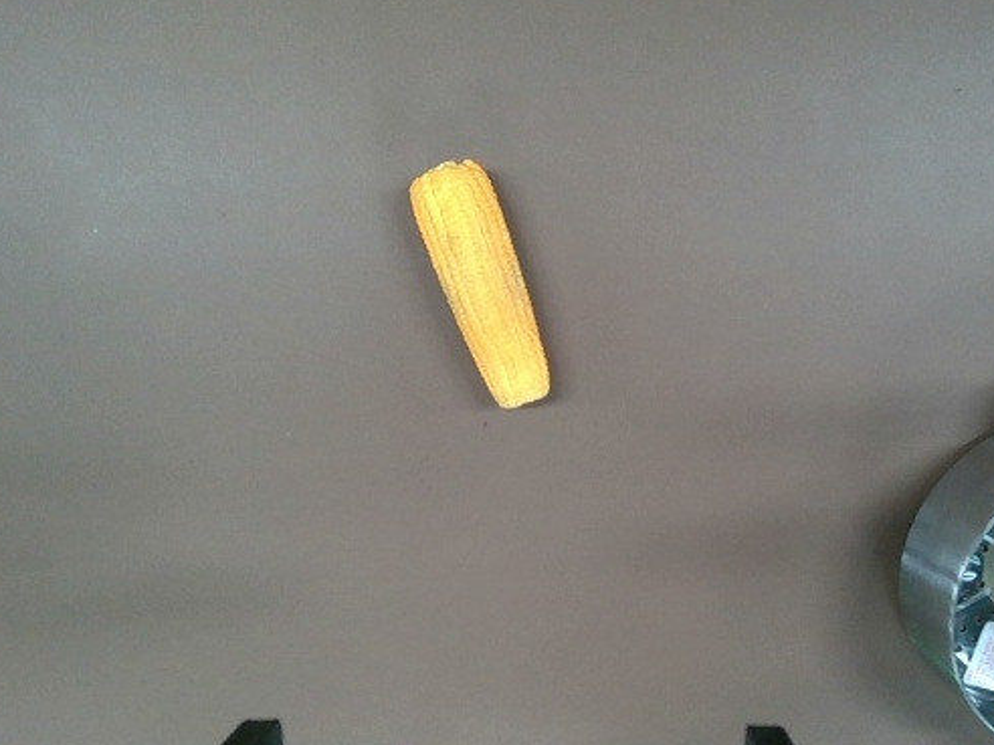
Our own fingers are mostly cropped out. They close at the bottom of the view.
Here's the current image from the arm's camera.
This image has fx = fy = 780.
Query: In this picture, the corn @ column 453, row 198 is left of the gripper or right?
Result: left
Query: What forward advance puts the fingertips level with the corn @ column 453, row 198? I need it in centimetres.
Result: 31.9 centimetres
